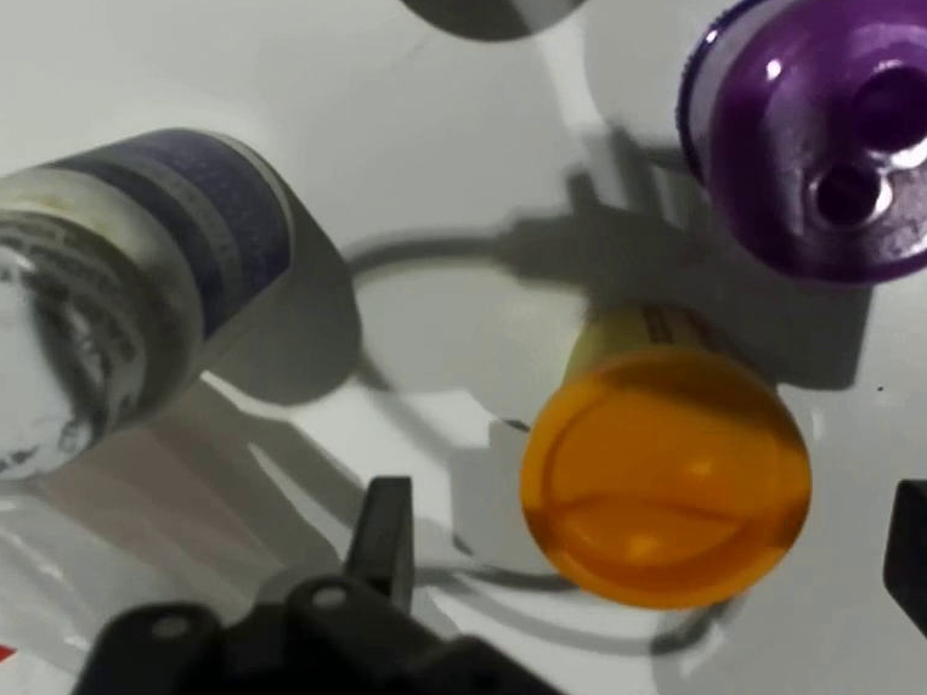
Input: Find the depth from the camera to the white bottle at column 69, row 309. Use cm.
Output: I'd say 12.6 centimetres.
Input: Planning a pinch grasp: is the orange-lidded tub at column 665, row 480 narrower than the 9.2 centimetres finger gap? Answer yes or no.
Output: Yes.
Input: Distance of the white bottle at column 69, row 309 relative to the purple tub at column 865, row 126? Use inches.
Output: Somewhere around 4.6 inches.
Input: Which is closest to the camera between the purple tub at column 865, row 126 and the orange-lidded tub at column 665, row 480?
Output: I'd say the purple tub.
